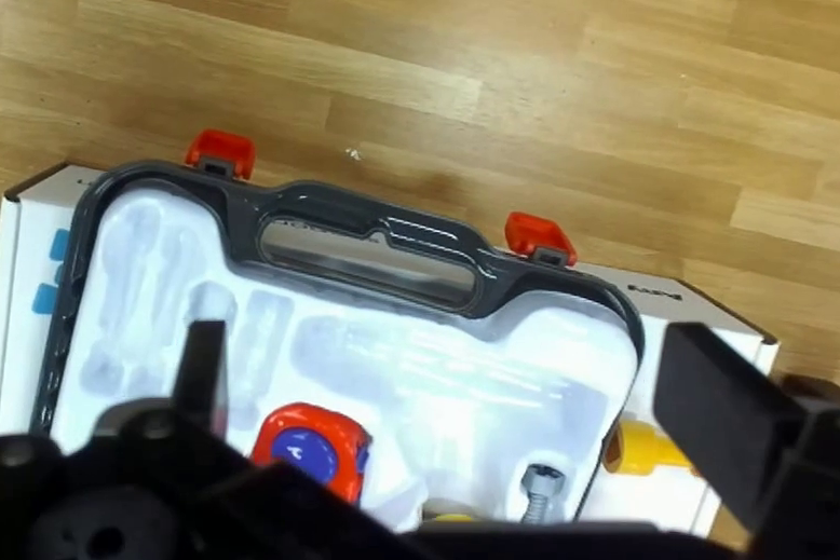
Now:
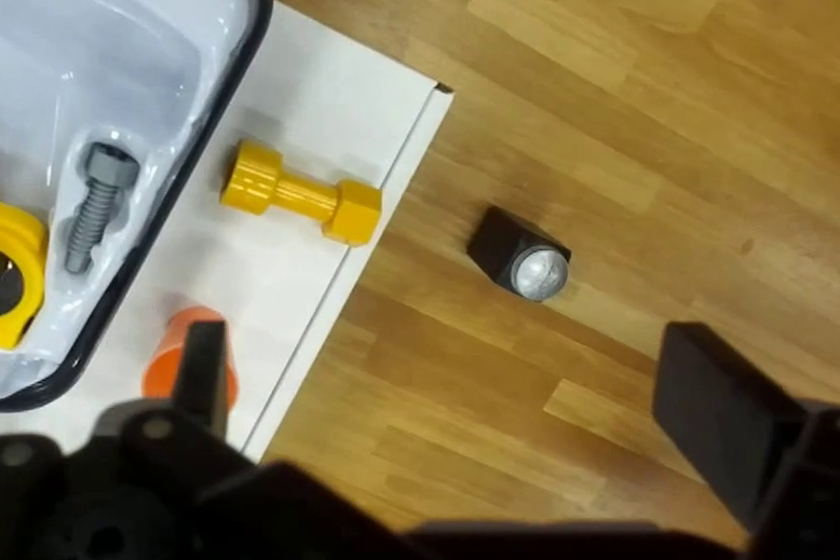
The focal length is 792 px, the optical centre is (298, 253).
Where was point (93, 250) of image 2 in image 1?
hidden
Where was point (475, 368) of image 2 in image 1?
hidden
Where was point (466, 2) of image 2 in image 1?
[729, 220]
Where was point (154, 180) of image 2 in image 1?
[576, 484]
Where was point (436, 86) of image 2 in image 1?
[760, 340]
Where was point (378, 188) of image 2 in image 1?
hidden
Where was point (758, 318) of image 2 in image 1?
out of view
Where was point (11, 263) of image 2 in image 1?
out of view
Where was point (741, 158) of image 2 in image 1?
out of view
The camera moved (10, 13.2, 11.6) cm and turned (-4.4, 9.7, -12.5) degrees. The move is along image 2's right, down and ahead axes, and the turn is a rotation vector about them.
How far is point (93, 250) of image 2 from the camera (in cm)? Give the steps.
Match in image 1: hidden, so can't triangulate
Estimated depth ≈ 31.3 cm
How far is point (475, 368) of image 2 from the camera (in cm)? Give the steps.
Match in image 1: hidden, so can't triangulate
Estimated depth ≈ 53.5 cm
